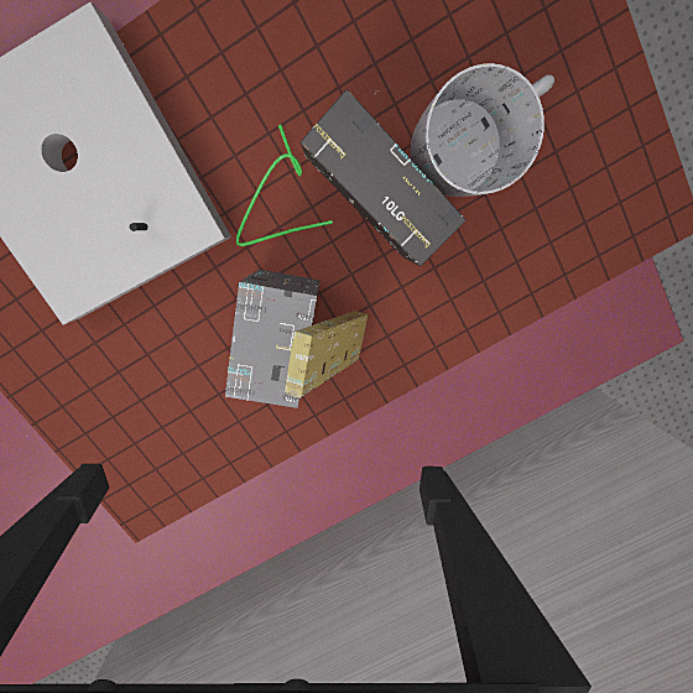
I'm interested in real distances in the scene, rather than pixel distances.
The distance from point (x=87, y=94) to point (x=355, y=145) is 22.8 cm.
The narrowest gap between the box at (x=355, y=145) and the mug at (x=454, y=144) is 0.8 cm.
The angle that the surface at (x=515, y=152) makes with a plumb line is 2 deg.
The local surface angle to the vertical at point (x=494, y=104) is 3 deg.
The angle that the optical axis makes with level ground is 74 deg.
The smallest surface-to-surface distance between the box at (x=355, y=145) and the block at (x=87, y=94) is 9.7 cm.
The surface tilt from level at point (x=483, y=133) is 0 deg.
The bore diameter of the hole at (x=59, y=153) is 3.0 cm.
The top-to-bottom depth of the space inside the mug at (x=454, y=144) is 7.9 cm.
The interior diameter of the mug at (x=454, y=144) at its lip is 8.5 cm.
